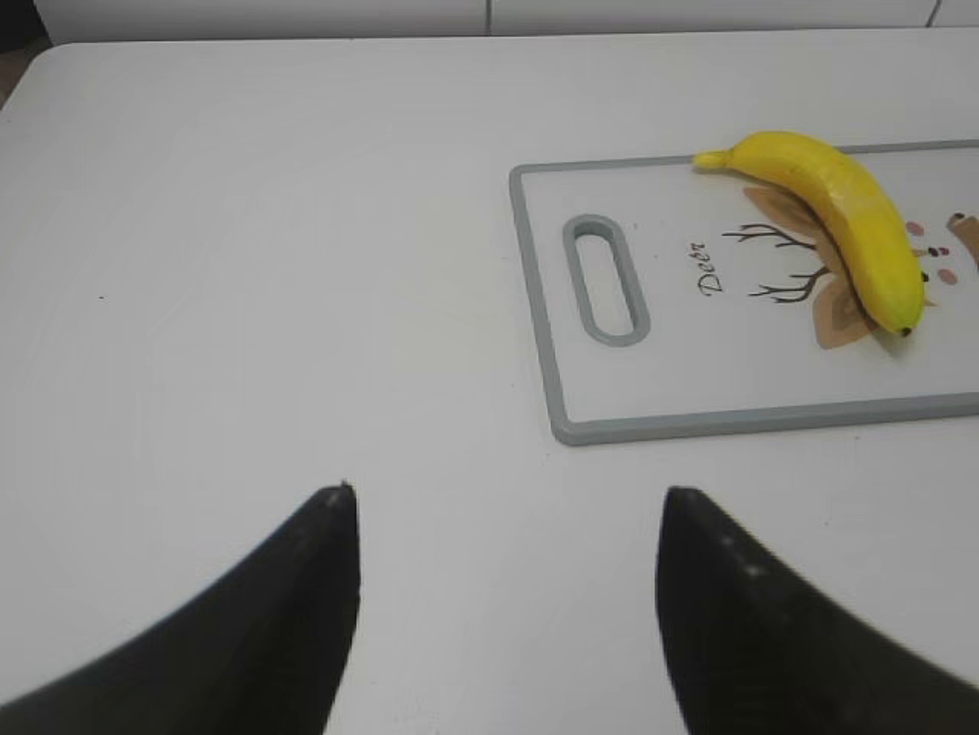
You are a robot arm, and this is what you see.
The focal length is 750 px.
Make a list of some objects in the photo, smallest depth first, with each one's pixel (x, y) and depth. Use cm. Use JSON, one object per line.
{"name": "white cutting board", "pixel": [741, 339], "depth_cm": 43.4}
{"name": "yellow banana", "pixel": [871, 236], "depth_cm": 44.5}

